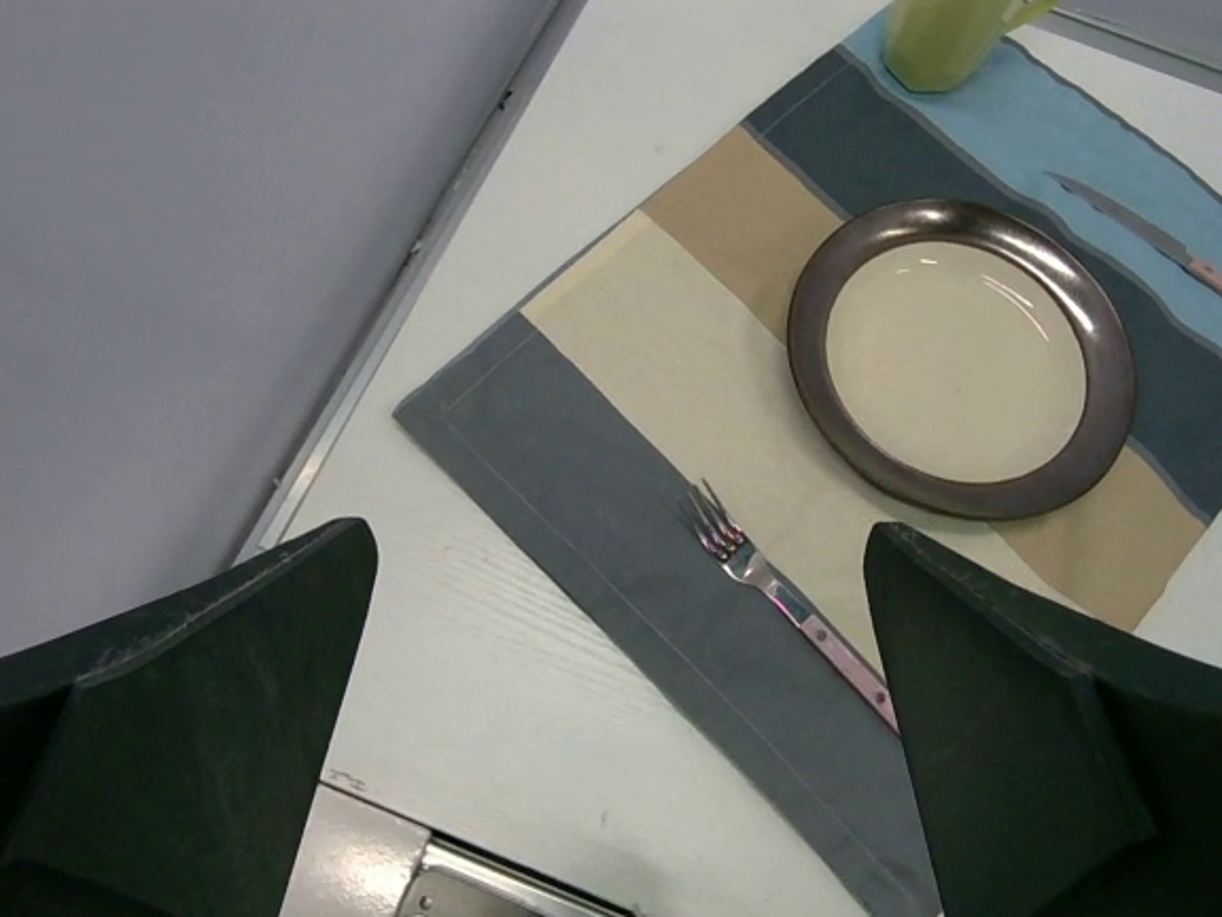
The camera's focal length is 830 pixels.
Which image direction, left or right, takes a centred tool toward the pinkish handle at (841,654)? right
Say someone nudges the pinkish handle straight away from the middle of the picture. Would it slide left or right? right
